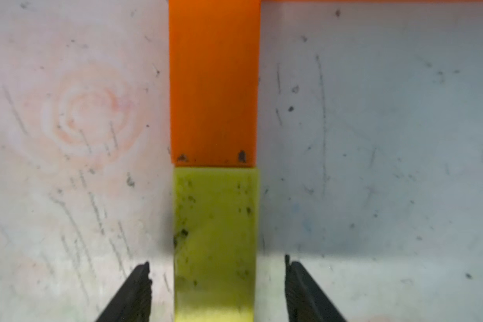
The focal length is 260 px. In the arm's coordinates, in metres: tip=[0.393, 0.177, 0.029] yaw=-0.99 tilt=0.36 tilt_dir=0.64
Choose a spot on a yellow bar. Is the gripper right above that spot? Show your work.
Yellow bar: at (215, 226)
Spot straight below the gripper: (213, 275)
Error right in the image ≈ 0.000 m
Error up in the image ≈ 0.019 m
Image right, in the arm's axes = (cos(yaw), sin(yaw)) = (cos(-0.99), sin(-0.99)) = (0.549, -0.836)
Image up, in the arm's axes = (-sin(yaw), cos(yaw)) = (0.836, 0.549)
Move = error right * image right + error up * image up = 0.000 * (0.549, -0.836) + 0.019 * (0.836, 0.549) = (0.016, 0.010) m
New position = tip + move = (0.393, 0.177) + (0.016, 0.010) = (0.409, 0.187) m
Distance to move = sqrt(0.016^2 + 0.010^2) = 0.019 m
Lined up (within 0.02 m)? 0.019 < 0.02, so yes
